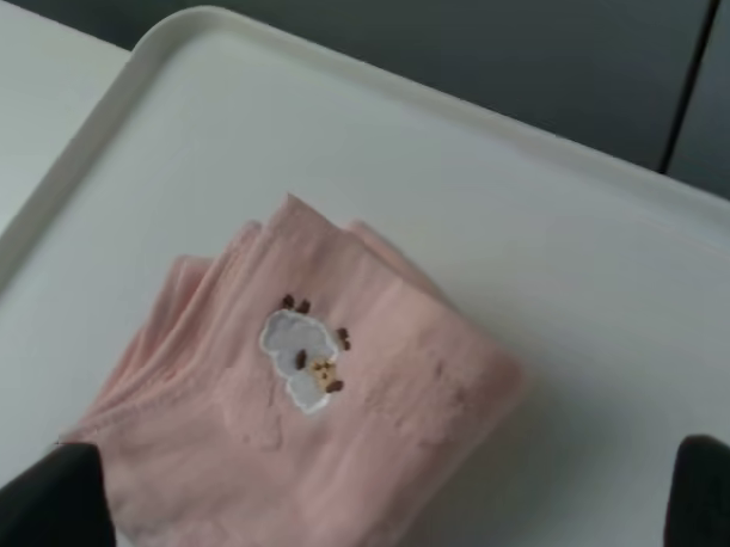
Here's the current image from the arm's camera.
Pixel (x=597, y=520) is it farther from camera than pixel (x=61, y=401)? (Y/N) N
